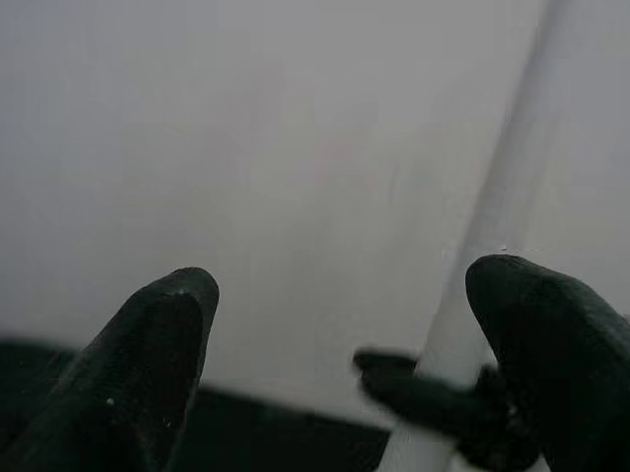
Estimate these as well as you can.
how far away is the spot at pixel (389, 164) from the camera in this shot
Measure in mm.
Somewhere near 449 mm.
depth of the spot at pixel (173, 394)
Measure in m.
About 0.07 m from the camera.
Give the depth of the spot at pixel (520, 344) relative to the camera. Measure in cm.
8 cm or so.
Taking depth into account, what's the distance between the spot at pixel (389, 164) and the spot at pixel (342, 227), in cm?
Approximately 9 cm.
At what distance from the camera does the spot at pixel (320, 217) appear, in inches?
Somewhere near 19 in.
